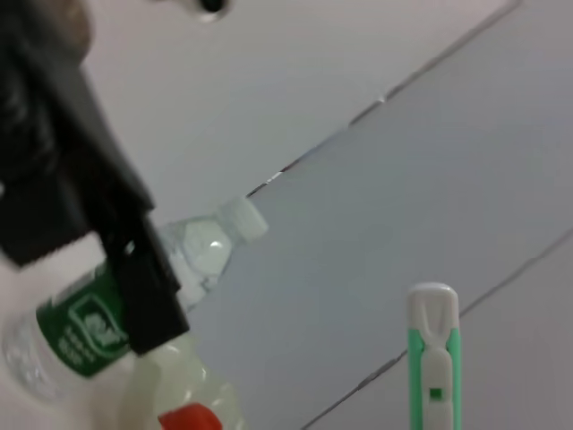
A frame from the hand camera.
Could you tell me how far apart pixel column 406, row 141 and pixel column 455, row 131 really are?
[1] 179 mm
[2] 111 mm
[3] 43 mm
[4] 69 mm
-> [4] 69 mm
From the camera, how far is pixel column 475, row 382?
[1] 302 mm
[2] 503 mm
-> [2] 503 mm
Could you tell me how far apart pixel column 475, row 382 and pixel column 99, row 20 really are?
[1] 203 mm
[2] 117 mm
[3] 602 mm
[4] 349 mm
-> [3] 602 mm
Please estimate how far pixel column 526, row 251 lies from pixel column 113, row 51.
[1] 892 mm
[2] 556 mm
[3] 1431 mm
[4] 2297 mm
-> [2] 556 mm
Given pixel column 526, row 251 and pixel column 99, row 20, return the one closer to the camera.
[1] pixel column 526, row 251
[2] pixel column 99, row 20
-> [1] pixel column 526, row 251
